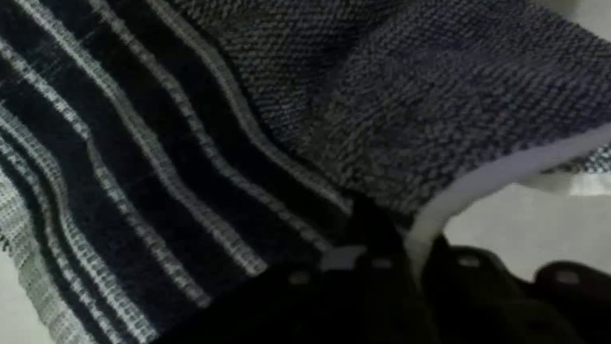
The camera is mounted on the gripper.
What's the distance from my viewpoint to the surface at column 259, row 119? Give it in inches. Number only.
9.0
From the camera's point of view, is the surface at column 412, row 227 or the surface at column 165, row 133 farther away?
surface at column 165, row 133
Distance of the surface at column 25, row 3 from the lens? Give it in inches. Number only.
8.6
